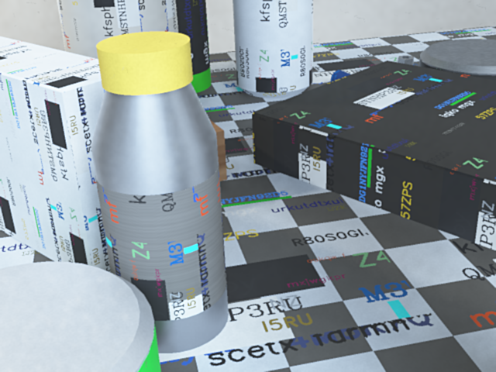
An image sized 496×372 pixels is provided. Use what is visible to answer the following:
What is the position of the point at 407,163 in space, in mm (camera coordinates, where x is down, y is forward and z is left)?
(-11, 308, -76)

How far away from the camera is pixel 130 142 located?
0.204 meters

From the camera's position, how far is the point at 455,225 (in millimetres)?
301

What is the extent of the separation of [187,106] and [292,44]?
0.283 m

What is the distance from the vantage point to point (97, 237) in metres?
0.271

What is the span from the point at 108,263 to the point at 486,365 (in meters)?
0.157

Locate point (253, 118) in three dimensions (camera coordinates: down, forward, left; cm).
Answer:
(-3.9, 37.5, -0.3)

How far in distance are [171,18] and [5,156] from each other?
0.169 meters

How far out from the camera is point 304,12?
0.473 m

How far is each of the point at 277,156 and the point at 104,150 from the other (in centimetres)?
17.4

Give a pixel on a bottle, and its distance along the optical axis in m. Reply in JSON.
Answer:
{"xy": [161, 186], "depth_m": 0.207}

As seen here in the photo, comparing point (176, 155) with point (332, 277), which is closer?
point (176, 155)

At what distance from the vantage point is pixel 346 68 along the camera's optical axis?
0.562 m

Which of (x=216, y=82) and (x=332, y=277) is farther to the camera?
(x=216, y=82)

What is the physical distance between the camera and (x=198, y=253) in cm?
22.4

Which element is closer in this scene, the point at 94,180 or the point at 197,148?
the point at 197,148

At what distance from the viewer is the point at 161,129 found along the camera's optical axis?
0.204 m

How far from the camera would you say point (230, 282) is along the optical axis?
0.277 m
